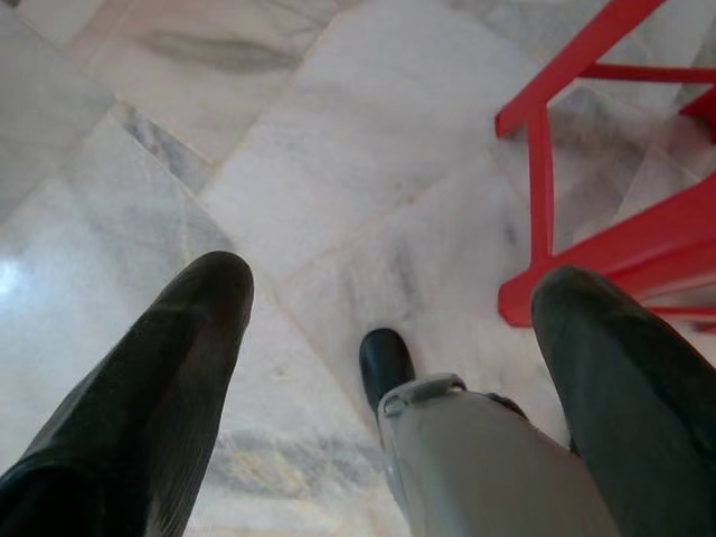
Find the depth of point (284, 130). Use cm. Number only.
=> 69.4
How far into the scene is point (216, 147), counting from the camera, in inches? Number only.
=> 27.0
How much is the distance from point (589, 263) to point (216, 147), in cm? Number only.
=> 53.1
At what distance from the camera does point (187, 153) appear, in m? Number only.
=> 0.682
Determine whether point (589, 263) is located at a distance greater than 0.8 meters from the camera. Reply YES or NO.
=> NO.
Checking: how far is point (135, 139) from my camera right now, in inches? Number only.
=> 27.0
